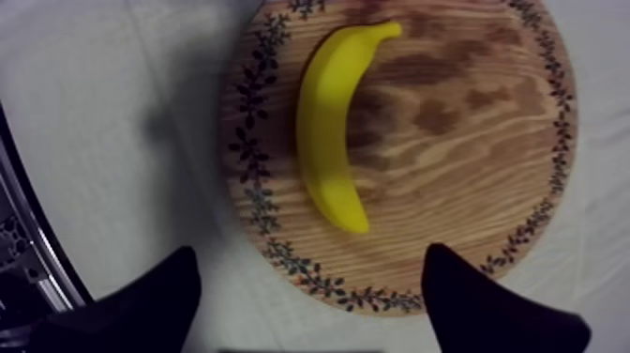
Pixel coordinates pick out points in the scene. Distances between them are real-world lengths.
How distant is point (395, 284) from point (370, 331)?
2.32 inches

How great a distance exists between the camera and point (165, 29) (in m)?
0.21

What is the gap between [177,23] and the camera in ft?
0.69

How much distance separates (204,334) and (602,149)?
16.78 inches

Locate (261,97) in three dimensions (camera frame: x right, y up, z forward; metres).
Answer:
(-0.041, 0.052, 0.227)

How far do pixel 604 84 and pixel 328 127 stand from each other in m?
0.29

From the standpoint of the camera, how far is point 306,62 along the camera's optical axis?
22.7 centimetres

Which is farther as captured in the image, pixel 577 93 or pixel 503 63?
pixel 577 93

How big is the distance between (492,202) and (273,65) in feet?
0.68

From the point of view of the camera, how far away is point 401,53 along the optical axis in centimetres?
24.1

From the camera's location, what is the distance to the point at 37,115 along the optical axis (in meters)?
0.20

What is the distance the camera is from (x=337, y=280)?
0.27 metres

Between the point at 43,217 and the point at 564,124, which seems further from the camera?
the point at 564,124

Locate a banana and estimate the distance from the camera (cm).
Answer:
(328, 132), 21.6 cm

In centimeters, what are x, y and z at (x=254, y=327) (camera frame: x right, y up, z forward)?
(-5.9, -12.5, 28.5)

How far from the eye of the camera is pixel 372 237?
0.897 feet

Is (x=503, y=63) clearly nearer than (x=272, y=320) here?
Yes

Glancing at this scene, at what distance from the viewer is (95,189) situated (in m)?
0.23
